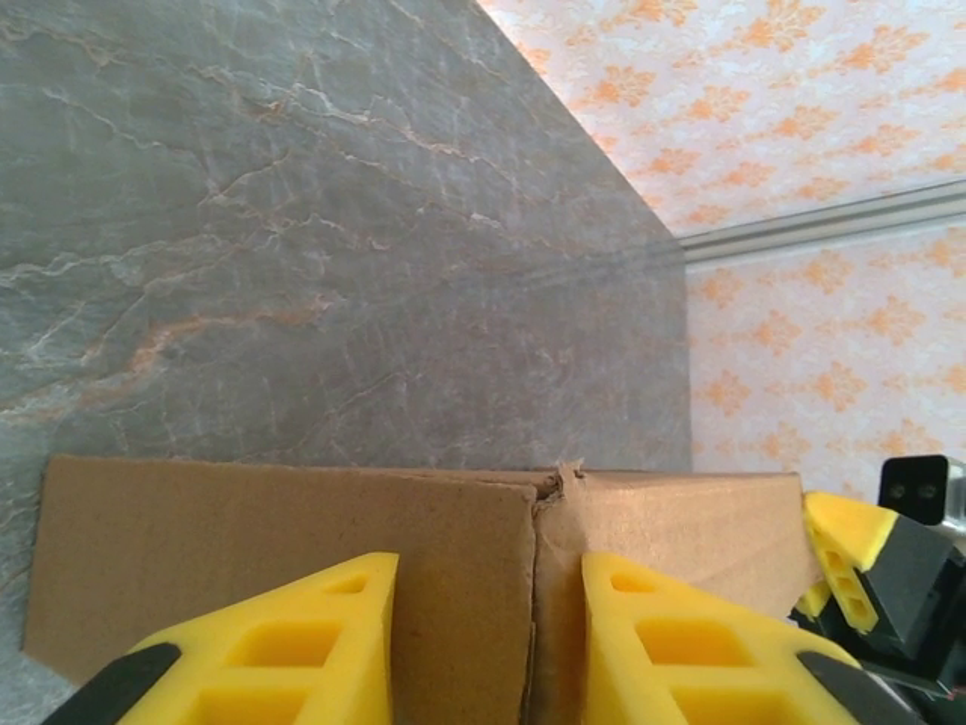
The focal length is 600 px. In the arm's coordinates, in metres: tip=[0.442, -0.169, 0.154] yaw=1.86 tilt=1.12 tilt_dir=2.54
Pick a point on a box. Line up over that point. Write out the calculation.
Box: pixel (228, 544)
Where the gripper would land: (69, 528)
Error right in the image ≈ -0.008 m (as if seen from straight overhead; perspective puts the point's pixel right of the landing spot)
Error up in the image ≈ 0.004 m
Image right, in the arm's axes = (cos(yaw), sin(yaw)) = (cos(1.86), sin(1.86)) = (-0.285, 0.958)
Image up, in the arm's axes = (-sin(yaw), cos(yaw)) = (-0.958, -0.285)
Move = error right × image right + error up × image up = -0.008 × (-0.285, 0.958) + 0.004 × (-0.958, -0.285) = (-0.002, -0.009) m
Target = tip + move = (0.442, -0.169) + (-0.002, -0.009) = (0.440, -0.178) m
Length of the move = √((-0.002)² + (-0.009)²) = 0.009 m
Lined up before the move (within 0.02 m)? 0.009 < 0.02, so yes
